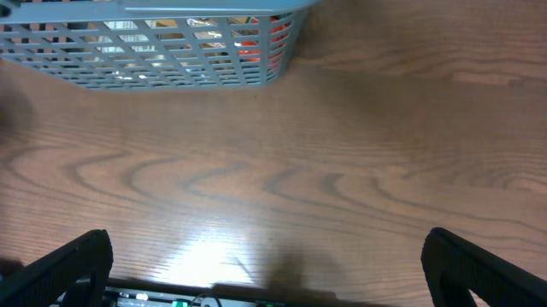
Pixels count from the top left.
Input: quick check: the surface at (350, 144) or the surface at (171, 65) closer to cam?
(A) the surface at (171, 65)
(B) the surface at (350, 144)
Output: (A)
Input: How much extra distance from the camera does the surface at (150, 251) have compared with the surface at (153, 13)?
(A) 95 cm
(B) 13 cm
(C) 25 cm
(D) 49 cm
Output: (C)
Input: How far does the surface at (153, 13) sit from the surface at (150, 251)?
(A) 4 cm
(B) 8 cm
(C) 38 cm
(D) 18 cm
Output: (C)
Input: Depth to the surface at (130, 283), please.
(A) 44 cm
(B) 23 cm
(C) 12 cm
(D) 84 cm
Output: (A)
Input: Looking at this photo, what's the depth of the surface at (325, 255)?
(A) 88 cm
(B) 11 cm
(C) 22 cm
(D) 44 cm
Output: (D)
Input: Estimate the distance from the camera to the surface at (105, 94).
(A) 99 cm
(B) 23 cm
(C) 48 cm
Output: (C)
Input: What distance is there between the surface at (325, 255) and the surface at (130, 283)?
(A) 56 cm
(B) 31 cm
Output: (B)
